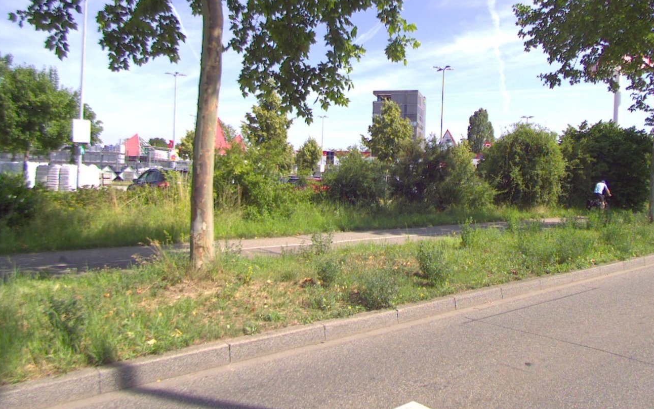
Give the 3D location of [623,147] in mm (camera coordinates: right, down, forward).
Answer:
(16409, -3055, 26609)

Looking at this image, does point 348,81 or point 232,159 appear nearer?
point 348,81

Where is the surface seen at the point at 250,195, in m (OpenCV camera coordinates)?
(-2.23, -0.26, 15.16)

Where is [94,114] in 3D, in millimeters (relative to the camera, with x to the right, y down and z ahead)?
(-23572, -8867, 52775)

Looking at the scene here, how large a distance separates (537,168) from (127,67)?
18539 millimetres

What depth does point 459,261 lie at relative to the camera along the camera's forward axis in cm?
821

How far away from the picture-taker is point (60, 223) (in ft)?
38.5

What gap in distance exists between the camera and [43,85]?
29268mm

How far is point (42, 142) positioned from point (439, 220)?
969 inches

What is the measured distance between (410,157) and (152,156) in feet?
171

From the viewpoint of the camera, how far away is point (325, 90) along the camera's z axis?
8.71 meters

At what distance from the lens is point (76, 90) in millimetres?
31258

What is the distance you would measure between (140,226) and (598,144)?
2506 cm

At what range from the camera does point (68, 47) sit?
7741 millimetres

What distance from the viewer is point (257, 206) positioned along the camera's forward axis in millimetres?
14955

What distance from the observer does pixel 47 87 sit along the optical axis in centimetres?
2971

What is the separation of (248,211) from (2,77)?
72.6 ft

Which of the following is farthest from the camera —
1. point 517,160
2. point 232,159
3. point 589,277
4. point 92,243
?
point 517,160

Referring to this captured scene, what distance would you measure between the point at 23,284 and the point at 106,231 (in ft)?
18.9

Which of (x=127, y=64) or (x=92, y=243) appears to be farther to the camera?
(x=92, y=243)

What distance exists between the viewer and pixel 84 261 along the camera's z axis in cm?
950

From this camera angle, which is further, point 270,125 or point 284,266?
point 270,125

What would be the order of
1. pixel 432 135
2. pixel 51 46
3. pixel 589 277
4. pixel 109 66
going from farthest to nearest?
pixel 432 135 → pixel 109 66 → pixel 589 277 → pixel 51 46
